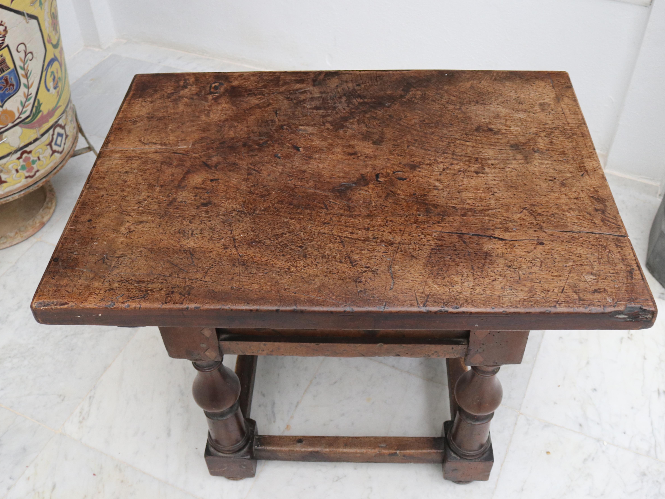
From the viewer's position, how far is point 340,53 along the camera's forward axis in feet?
8.48

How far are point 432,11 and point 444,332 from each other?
5.04 ft

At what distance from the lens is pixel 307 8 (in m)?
2.51

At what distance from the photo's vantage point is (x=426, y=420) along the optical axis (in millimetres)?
1559

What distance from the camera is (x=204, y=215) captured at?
1141 mm

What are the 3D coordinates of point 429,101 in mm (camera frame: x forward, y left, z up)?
(1391, -220, 338)

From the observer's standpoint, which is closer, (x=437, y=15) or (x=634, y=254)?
(x=634, y=254)

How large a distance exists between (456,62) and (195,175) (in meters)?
1.49

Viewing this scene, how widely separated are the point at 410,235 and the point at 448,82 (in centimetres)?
53

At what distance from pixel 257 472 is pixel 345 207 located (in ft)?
2.39

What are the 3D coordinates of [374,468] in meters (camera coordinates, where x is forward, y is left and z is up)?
(1.48, -0.10, -0.53)

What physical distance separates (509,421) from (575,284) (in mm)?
677

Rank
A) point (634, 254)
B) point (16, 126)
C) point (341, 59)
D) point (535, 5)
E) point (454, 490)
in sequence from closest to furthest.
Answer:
point (634, 254) → point (454, 490) → point (16, 126) → point (535, 5) → point (341, 59)

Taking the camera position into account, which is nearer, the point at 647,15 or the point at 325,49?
the point at 647,15

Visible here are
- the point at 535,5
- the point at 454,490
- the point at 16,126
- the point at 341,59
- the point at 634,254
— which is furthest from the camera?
the point at 341,59

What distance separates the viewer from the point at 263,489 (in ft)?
4.74

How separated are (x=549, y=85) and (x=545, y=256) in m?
0.56

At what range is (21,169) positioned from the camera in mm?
1761

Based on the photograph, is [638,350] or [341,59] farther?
[341,59]

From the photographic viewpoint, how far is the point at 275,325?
102 cm

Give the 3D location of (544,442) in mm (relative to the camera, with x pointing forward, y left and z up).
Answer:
(1514, -525, -480)

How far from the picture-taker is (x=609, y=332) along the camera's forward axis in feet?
5.73

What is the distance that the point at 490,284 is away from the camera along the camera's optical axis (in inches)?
39.6
